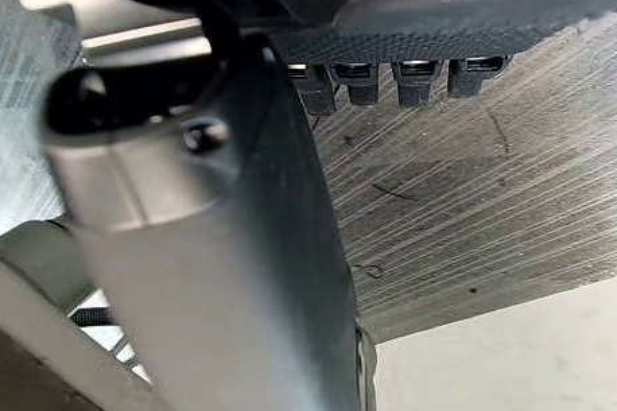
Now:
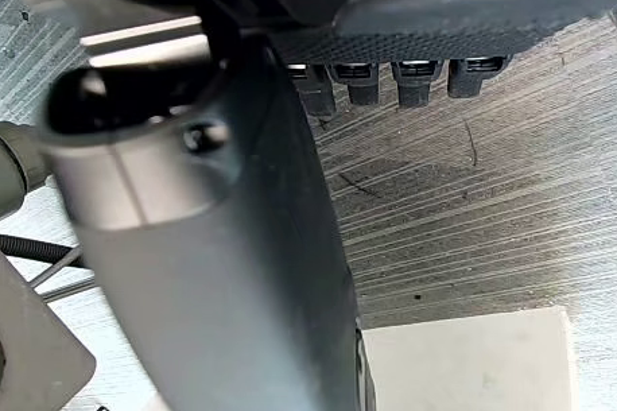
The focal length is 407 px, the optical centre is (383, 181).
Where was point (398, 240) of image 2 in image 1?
[443, 238]
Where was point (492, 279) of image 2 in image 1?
[546, 260]
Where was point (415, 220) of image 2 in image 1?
[456, 215]
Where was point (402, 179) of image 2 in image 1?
[436, 179]
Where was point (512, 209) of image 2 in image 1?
[554, 187]
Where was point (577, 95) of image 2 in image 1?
[600, 61]
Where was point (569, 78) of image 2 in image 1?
[588, 46]
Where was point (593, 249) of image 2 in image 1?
out of view
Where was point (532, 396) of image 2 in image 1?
[611, 373]
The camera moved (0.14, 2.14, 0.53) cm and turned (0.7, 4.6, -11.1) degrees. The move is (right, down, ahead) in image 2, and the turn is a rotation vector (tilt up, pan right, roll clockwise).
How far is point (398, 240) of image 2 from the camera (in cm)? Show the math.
Same point in image 1: (443, 238)
Lens distortion: small
Corrected for the turn = (443, 238) rotated by (-0.7, -4.6, 11.1) degrees = (398, 250)
Disparity in y = 250 - 240 = 10 px
Pixels from centre = 250 - 181 = 69 px
Depth = (focal length · move down - pixels from centre · move ahead) / disparity = (407 · 2.14 - 69 · 0.53) / 10 = (870.98 - 36.57) / 10 = 834.41 / 10 = 83.4 cm
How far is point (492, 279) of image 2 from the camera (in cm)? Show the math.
Same point in image 1: (546, 260)
Lens distortion: small
Corrected for the turn = (546, 260) rotated by (-0.7, -4.6, 11.1) degrees = (492, 289)
Disparity in y = 289 - 279 = 10 px
Pixels from centre = 289 - 181 = 108 px
Depth = (focal length · move down - pixels from centre · move ahead) / disparity = (407 · 2.14 - 108 · 0.53) / 10 = (870.98 - 57.24) / 10 = 813.74 / 10 = 81.4 cm
